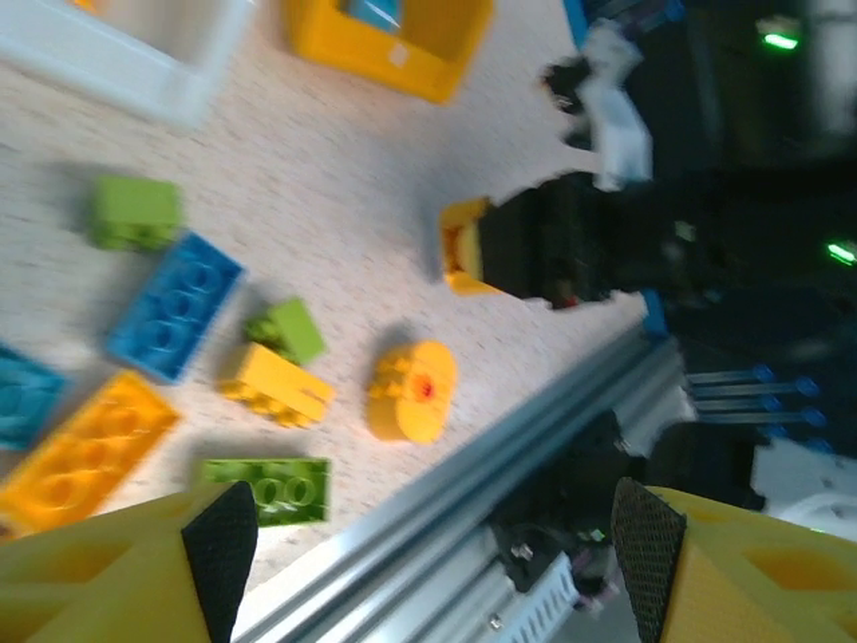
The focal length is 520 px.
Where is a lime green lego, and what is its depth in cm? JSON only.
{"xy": [138, 210], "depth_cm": 21.3}
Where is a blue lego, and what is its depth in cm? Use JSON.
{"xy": [158, 335], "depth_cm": 22.3}
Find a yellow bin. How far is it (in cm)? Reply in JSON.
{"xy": [423, 60], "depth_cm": 33.6}
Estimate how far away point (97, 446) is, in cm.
20.1
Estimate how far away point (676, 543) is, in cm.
7.1
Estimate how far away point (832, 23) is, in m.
0.16
